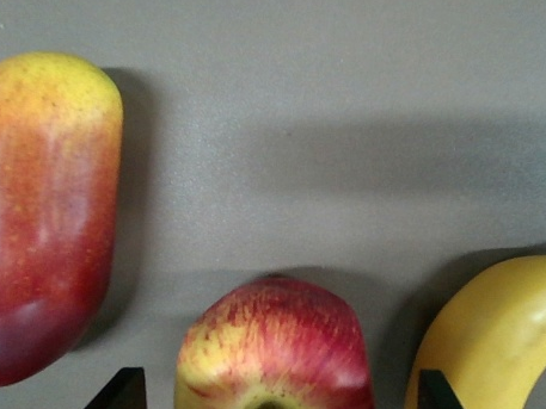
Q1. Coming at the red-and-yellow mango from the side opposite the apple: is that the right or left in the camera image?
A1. left

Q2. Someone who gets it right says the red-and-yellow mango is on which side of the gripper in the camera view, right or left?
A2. left

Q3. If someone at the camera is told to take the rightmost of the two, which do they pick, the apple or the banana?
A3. the banana

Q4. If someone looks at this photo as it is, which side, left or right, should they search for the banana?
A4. right

